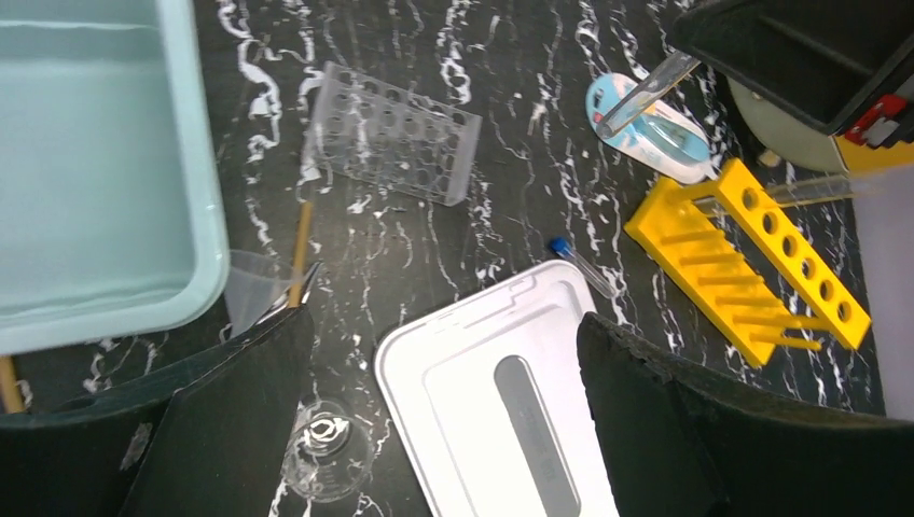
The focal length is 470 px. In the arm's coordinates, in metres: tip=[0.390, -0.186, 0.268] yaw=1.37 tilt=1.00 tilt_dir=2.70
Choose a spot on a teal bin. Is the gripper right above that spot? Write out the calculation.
Teal bin: at (115, 242)
Spot straight below the gripper: (339, 308)
Error right in the picture ≈ -0.158 m
Error up in the picture ≈ 0.045 m
Picture right, in the arm's axes = (cos(yaw), sin(yaw)) = (cos(1.37), sin(1.37)) = (0.199, 0.980)
Picture up, in the arm's axes = (-sin(yaw), cos(yaw)) = (-0.980, 0.199)
Move = error right · picture right + error up · picture up = -0.158 · (0.199, 0.980) + 0.045 · (-0.980, 0.199) = (-0.076, -0.146) m
Target = tip + move = (0.390, -0.186) + (-0.076, -0.146) = (0.314, -0.332) m
Length of the move = √((-0.076)² + (-0.146)²) = 0.165 m
Lined up (within 0.02 m)? 0.165 ≥ 0.02, so no
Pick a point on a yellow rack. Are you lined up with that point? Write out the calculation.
Yellow rack: at (687, 245)
Spot straight below the gripper: (339, 308)
Error right in the picture ≈ 0.353 m
Error up in the picture ≈ 0.065 m
Picture right, in the arm's axes = (cos(yaw), sin(yaw)) = (cos(1.37), sin(1.37)) = (0.199, 0.980)
Picture up, in the arm's axes = (-sin(yaw), cos(yaw)) = (-0.980, 0.199)
Move = error right · picture right + error up · picture up = 0.353 · (0.199, 0.980) + 0.065 · (-0.980, 0.199) = (0.007, 0.359) m
Target = tip + move = (0.390, -0.186) + (0.007, 0.359) = (0.397, 0.173) m
Length of the move = √(0.007² + 0.359²) = 0.359 m
Lined up (within 0.02 m)? 0.359 ≥ 0.02, so no
